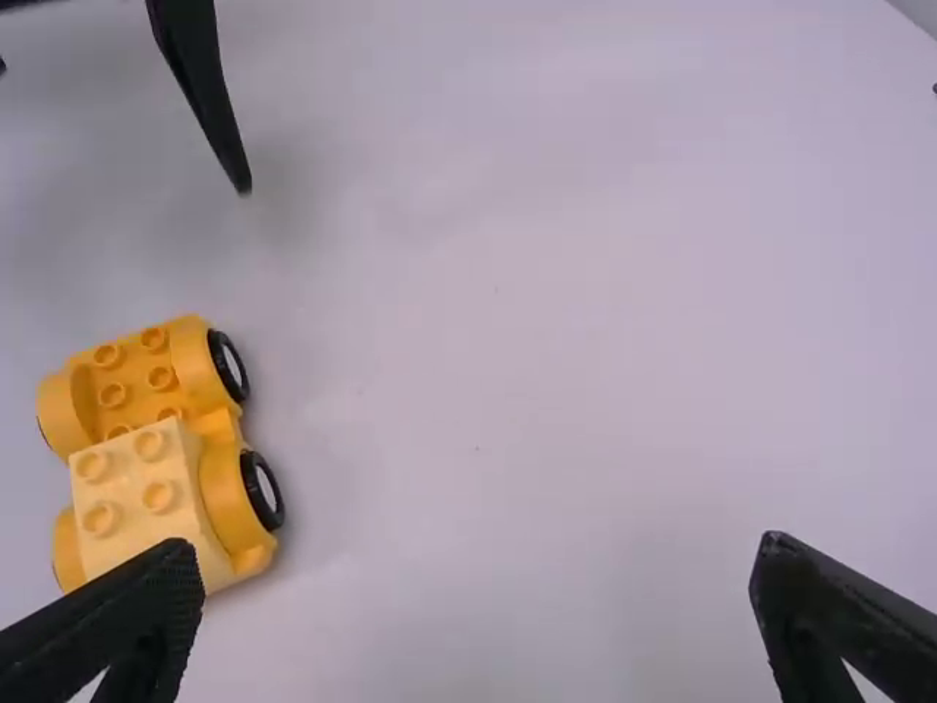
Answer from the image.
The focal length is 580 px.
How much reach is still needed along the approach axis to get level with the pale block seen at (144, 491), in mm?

53 mm

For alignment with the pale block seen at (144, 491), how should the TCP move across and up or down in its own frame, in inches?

3.5 in left, 1.1 in down

